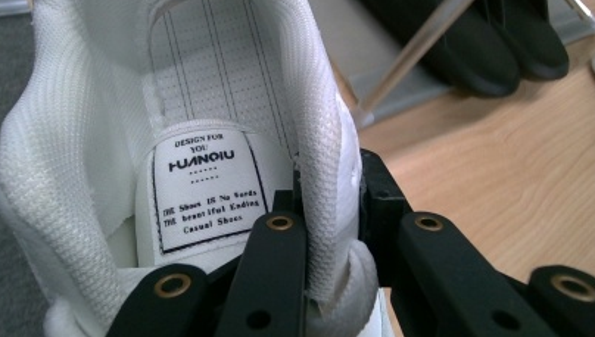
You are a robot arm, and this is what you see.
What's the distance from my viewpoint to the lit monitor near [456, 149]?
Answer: Not visible.
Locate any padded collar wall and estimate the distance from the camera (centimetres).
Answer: [324, 140], 7.9 centimetres
